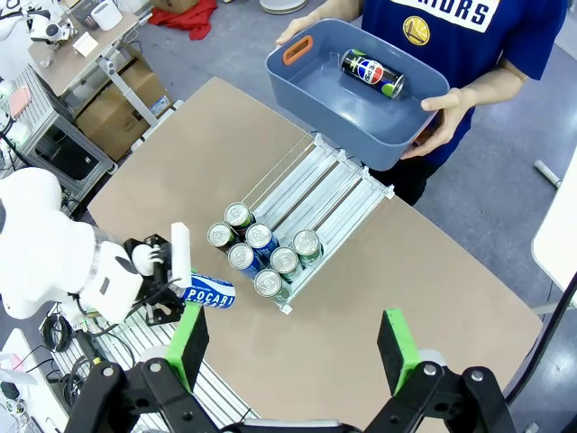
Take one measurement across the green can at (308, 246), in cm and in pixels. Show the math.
Real size ≈ 4.7 cm
Opposite edges: (297, 252), (319, 241)
Size in pixels = √((319 - 297)² + (252 - 241)²) = 25 px
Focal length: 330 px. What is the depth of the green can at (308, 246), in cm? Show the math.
Depth = focal length × real size / size in pixels = 330 × 4.7 / 25 = 62.0 cm
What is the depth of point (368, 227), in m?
0.74
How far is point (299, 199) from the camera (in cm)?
78.5
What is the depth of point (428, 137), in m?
0.52
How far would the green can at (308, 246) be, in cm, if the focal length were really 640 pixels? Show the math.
Depth = focal length × real size / size in pixels = 640 × 4.7 / 25 = 120.3 cm
